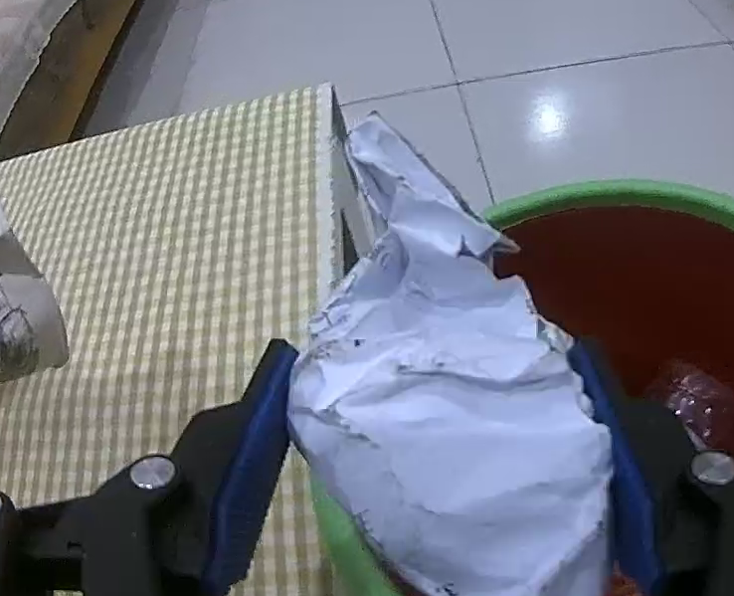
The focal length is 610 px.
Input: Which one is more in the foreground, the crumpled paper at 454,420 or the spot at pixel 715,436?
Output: the crumpled paper at 454,420
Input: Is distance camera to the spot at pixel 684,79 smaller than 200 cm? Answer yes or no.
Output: yes
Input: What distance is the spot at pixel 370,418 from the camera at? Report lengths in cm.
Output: 9.1 cm
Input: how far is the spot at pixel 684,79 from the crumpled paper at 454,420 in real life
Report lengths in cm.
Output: 114.3 cm
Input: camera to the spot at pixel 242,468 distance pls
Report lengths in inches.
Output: 3.5 in
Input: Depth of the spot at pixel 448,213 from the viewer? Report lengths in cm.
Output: 11.3 cm
